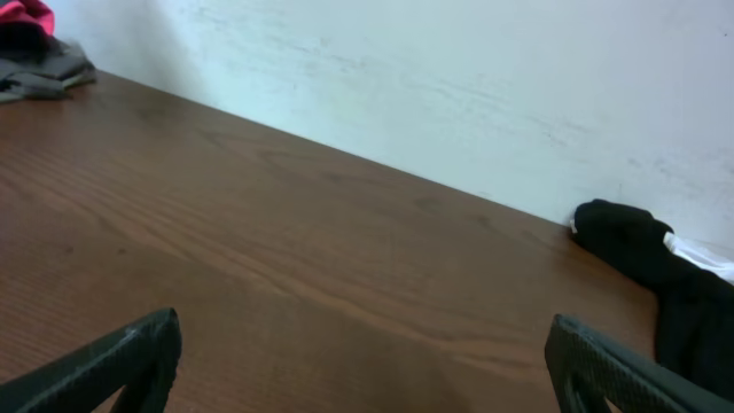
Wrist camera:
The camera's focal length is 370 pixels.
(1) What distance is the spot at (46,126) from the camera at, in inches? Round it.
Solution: 18 in
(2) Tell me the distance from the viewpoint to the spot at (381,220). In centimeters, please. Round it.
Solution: 48 cm
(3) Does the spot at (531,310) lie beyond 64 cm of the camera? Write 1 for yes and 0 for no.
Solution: 0
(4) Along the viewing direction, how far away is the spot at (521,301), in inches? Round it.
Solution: 16 in
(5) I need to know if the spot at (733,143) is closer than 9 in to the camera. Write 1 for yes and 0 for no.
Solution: 0
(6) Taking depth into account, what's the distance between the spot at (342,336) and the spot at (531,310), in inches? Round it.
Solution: 9 in
